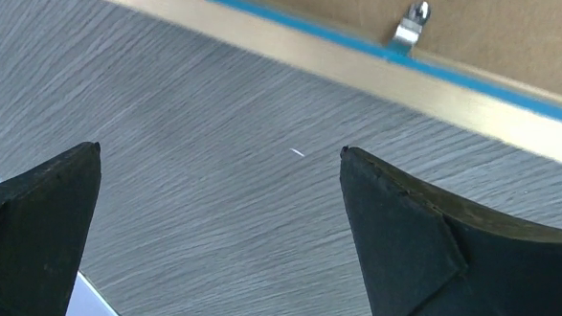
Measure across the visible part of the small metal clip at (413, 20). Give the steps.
Actual size ≈ 2.0 cm
Edges: (398, 52), (423, 1)
Size in pixels = √((423 - 398)² + (52 - 1)²) = 57 px
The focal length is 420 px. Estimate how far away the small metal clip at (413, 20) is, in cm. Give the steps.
Depth = focal length · actual size / size in pixels = 420 · 2.0 / 57 = 14.7 cm
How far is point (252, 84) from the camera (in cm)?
19.0
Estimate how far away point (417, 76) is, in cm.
15.9
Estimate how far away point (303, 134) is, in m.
0.19
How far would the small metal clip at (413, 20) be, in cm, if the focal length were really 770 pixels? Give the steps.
Depth = focal length · actual size / size in pixels = 770 · 2.0 / 57 = 27.0 cm
